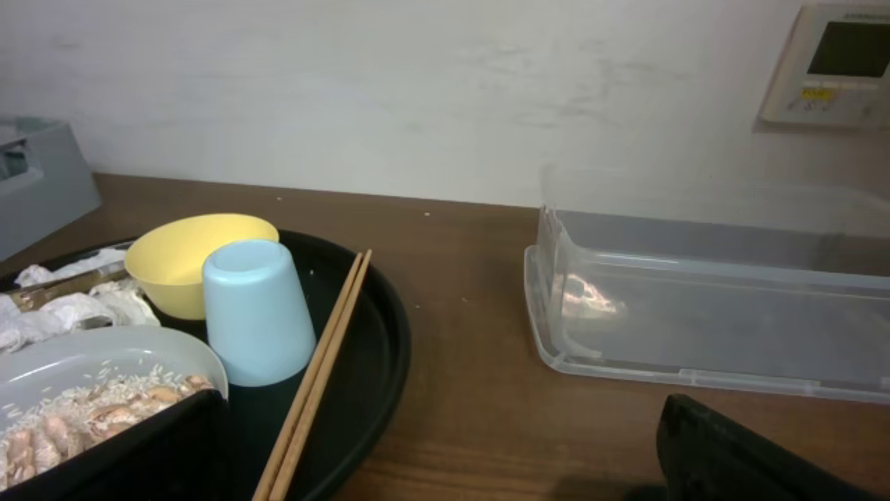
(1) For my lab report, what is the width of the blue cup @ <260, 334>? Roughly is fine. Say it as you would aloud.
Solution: Six centimetres.
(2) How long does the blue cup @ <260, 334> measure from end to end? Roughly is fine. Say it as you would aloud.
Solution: Ten centimetres.
